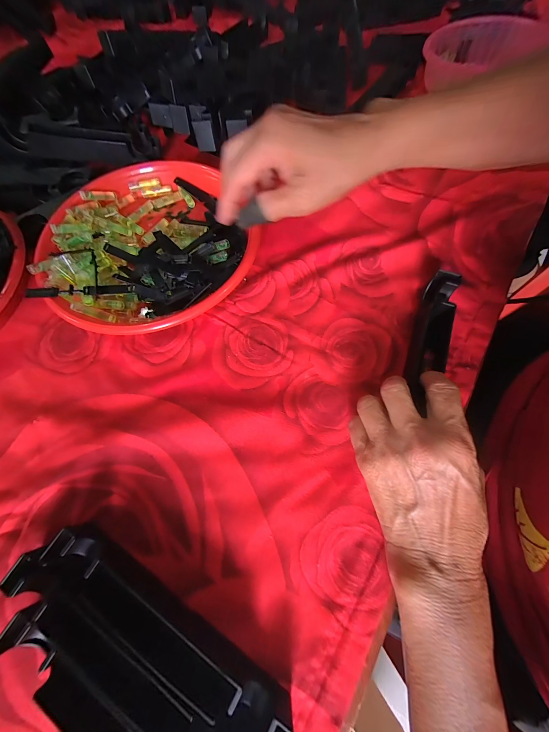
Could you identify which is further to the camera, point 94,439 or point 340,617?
point 94,439

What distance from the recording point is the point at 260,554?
0.203 meters

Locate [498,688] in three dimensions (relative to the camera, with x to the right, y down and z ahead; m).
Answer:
(0.124, 0.178, 0.141)

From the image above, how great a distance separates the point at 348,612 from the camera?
0.186 metres

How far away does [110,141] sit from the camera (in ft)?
1.128

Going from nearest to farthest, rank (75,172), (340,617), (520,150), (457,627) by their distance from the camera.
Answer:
(457,627) → (340,617) → (520,150) → (75,172)

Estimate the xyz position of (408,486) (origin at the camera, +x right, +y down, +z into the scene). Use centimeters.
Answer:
(9.2, 8.3, 17.5)

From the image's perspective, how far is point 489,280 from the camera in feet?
0.933

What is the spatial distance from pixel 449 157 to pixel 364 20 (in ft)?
1.851

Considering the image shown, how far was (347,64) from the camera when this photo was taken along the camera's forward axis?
0.413m

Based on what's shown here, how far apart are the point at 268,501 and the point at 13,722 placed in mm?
218

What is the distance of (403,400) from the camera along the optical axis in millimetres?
188

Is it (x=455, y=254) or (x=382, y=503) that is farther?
(x=455, y=254)

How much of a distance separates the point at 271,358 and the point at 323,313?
7.9cm

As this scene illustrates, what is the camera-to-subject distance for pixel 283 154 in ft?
0.639

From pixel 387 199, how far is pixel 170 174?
290 millimetres

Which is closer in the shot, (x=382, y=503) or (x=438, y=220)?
(x=382, y=503)

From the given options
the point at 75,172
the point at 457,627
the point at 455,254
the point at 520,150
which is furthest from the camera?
the point at 75,172

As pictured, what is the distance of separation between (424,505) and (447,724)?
0.353 ft

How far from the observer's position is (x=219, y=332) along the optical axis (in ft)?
0.908

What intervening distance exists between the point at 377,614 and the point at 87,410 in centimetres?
29.8

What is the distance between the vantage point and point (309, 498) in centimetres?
21.3

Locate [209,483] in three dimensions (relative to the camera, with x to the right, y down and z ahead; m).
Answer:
(-0.058, 0.104, 0.226)
